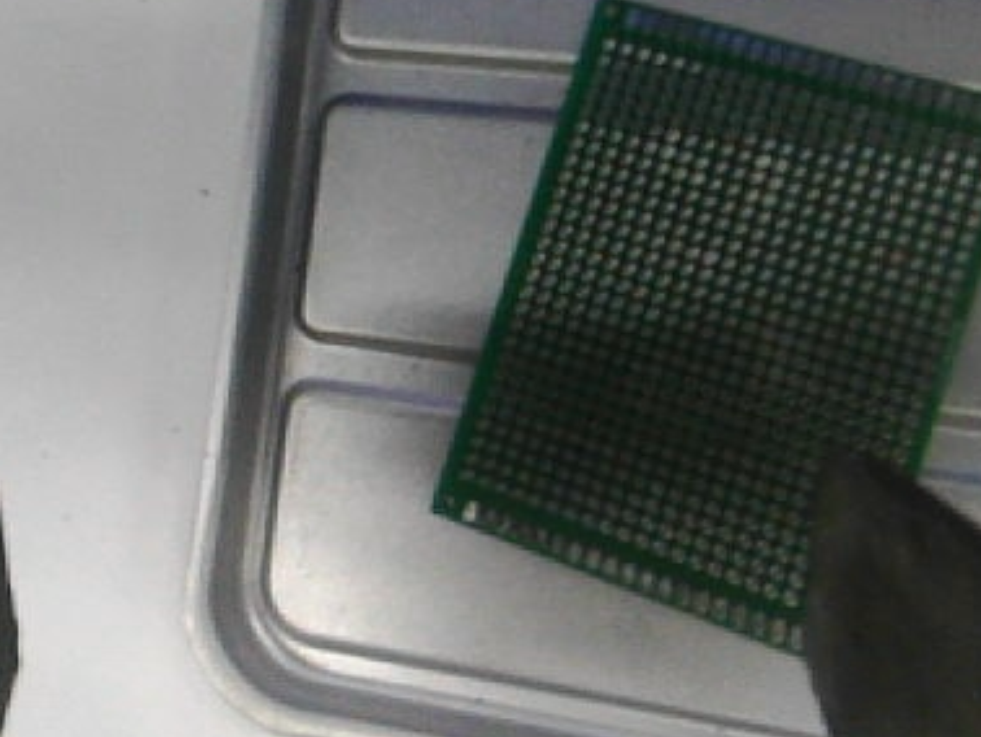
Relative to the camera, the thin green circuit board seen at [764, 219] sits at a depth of 18 cm.
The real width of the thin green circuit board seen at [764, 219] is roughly 6 cm.
